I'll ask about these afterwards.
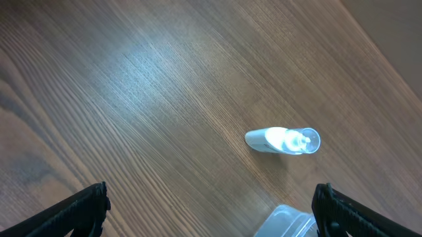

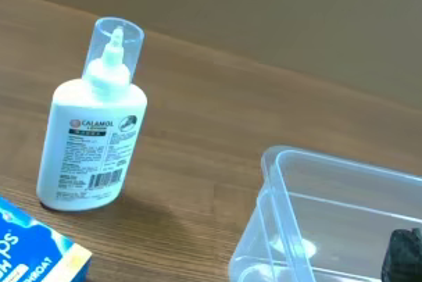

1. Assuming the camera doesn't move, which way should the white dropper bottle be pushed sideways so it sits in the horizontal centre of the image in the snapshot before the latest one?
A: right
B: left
B
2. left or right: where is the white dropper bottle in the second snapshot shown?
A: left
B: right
A
